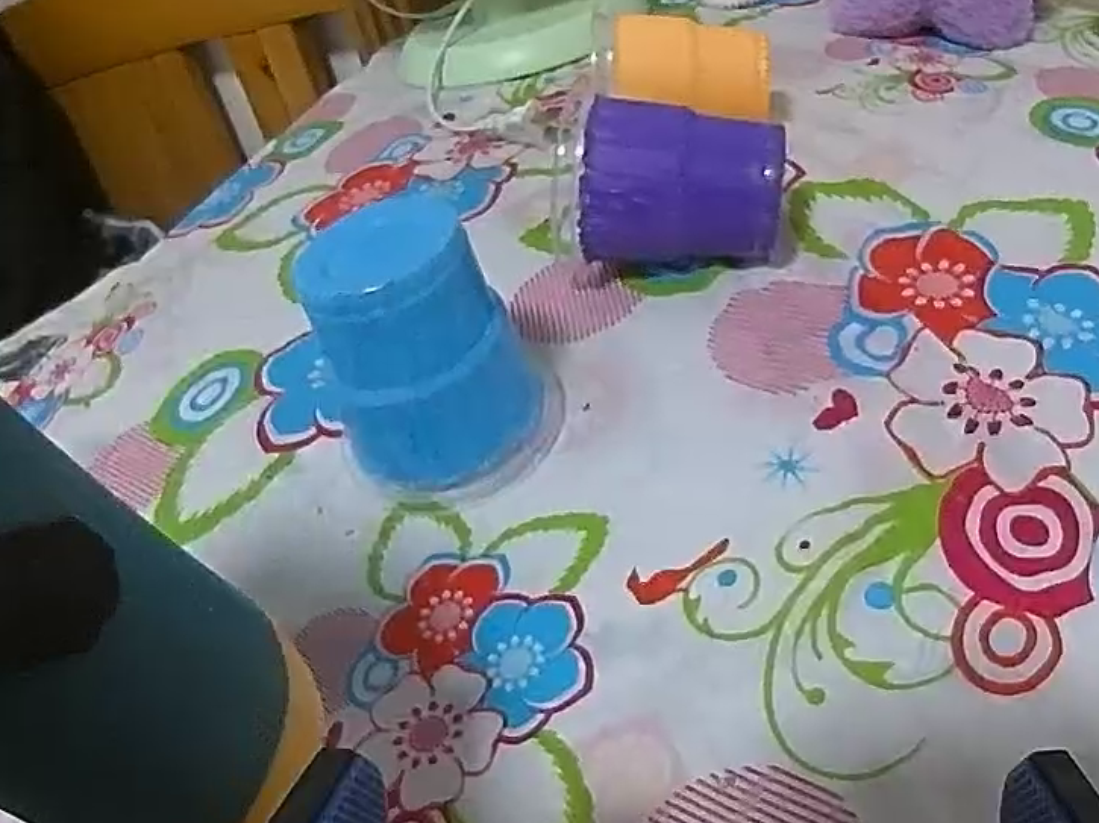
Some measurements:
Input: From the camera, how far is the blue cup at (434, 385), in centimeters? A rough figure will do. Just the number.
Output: 26
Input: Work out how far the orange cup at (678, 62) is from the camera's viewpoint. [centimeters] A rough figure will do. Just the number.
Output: 37
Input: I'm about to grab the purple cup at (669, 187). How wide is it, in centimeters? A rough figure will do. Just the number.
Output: 7
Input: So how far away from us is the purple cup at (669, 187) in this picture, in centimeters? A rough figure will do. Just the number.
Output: 31
